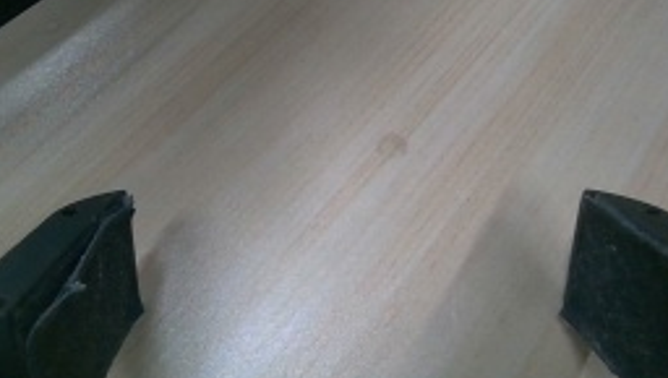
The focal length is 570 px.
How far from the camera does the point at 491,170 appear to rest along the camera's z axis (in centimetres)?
11.9

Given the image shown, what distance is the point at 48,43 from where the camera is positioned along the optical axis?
129 millimetres

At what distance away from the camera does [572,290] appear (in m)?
0.102

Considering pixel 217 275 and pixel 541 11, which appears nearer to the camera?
pixel 217 275

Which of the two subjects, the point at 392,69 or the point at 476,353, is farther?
the point at 392,69

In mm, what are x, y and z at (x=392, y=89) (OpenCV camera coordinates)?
(13, -22, 127)

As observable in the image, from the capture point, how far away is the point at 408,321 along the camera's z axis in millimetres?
102

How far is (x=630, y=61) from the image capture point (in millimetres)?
135

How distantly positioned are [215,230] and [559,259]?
0.066 metres

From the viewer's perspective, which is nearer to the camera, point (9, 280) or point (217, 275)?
point (9, 280)

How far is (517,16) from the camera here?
14.0 centimetres

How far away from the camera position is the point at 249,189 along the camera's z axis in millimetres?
113

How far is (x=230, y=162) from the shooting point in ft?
0.381

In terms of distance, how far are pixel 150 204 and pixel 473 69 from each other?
3.06 inches

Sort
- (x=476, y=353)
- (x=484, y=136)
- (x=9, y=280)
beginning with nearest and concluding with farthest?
(x=9, y=280), (x=476, y=353), (x=484, y=136)

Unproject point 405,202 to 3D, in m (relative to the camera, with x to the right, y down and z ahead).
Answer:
(0.014, 0.003, 0.114)

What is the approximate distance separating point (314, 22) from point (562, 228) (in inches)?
2.85

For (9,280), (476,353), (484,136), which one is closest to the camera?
(9,280)

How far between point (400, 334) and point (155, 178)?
5.7cm

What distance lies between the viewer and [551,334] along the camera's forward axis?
10.3 cm

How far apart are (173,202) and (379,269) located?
43 mm

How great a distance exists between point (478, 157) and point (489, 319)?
0.034 metres

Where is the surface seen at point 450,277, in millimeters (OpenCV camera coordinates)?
(21, 16, 107)
